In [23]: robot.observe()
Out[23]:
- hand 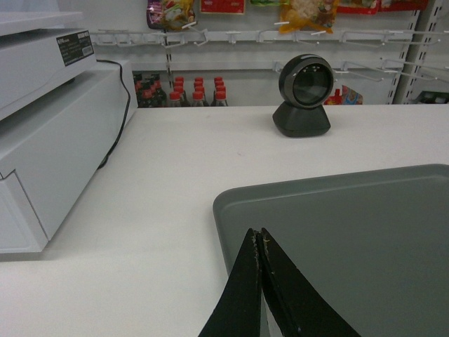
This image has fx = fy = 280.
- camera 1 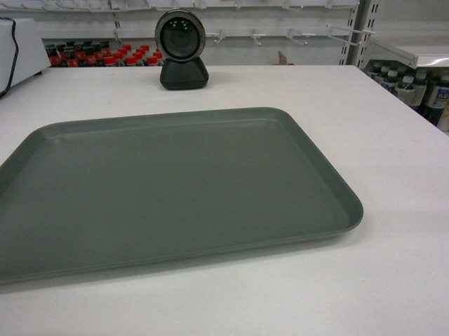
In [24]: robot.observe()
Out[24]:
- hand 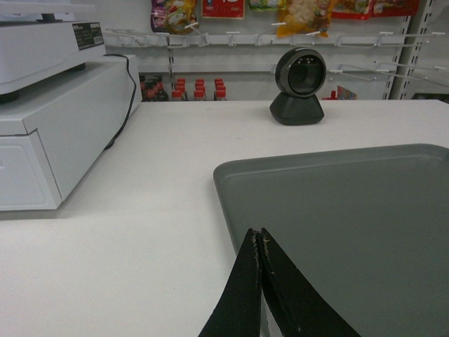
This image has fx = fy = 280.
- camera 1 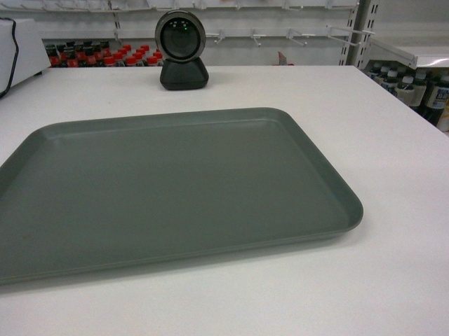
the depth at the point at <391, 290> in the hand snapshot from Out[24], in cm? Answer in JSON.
{"answer_cm": 21.9}
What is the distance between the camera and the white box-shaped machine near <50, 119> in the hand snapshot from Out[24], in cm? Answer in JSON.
{"answer_cm": 28.2}
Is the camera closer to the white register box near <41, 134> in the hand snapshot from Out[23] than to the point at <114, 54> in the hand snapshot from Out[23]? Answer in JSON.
{"answer": true}
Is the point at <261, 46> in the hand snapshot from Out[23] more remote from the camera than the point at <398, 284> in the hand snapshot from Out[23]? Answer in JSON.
{"answer": true}
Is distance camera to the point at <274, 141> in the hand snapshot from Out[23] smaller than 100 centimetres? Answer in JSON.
{"answer": true}
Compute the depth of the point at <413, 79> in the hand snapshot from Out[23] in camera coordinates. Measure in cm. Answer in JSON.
{"answer_cm": 113.2}
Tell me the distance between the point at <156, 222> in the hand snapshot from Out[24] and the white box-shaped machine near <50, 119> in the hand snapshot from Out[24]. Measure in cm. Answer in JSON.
{"answer_cm": 14.8}
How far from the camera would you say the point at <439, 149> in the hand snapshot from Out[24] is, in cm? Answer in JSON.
{"answer_cm": 41.5}
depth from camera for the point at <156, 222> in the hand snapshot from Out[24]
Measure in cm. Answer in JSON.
{"answer_cm": 29.7}
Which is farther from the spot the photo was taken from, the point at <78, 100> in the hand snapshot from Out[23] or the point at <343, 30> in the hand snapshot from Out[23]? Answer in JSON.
{"answer": "point at <343, 30> in the hand snapshot from Out[23]"}
